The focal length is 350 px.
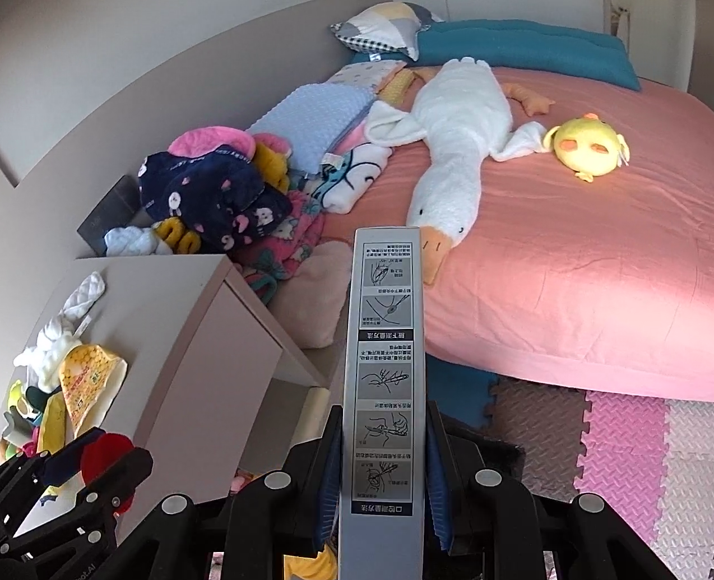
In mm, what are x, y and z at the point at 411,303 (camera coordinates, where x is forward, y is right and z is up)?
(119, 19, -5)

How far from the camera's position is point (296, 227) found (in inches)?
26.37

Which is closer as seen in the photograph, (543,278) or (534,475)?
(543,278)

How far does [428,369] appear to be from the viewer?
998 mm

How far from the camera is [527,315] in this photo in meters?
0.65

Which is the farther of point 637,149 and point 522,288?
point 637,149

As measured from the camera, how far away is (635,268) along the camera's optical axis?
51.6cm

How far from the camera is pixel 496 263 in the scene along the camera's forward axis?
62.3 cm

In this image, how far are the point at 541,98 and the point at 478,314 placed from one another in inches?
31.04

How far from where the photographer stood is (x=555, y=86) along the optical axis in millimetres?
1056

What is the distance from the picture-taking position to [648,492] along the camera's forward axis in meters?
0.55

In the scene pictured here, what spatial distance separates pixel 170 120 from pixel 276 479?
0.92m

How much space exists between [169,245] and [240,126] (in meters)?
0.59

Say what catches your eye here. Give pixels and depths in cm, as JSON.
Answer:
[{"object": "long grey carton", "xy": [383, 417], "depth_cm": 10.1}]

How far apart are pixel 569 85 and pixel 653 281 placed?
106.7 cm

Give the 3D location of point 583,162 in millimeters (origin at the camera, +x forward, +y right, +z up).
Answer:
(667, 539, 330)

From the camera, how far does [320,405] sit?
22.01 inches

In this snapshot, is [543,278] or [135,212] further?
[135,212]
